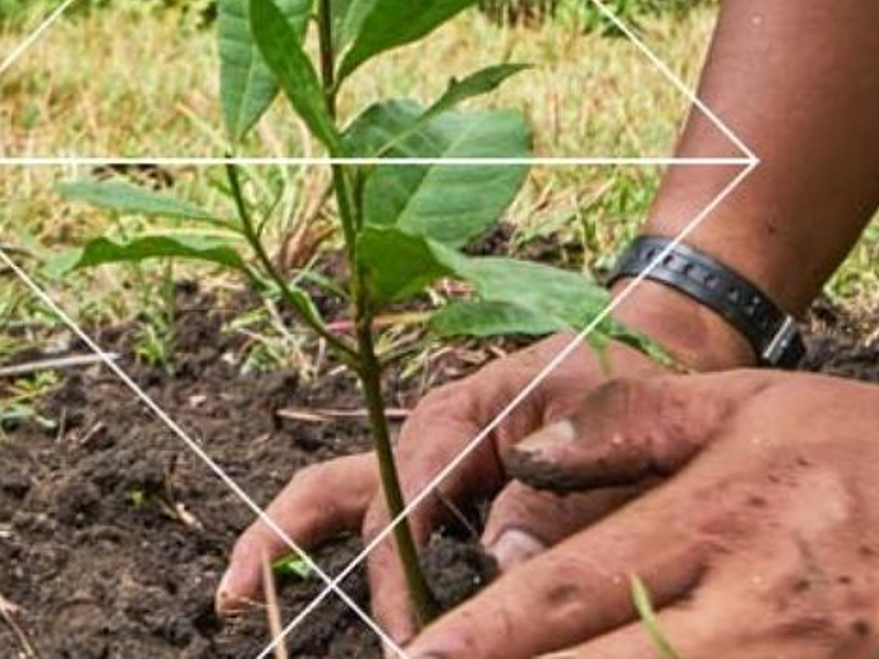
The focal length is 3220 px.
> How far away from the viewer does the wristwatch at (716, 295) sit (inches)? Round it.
Its depth is about 43in.
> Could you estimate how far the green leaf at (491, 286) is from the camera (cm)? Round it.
About 89cm.
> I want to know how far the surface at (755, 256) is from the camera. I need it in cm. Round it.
I'd say 111cm.
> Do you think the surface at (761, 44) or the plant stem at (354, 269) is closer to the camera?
The plant stem at (354, 269) is nearer.
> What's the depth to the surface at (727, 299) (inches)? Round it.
43in or so.
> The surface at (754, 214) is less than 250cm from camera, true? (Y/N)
Y.
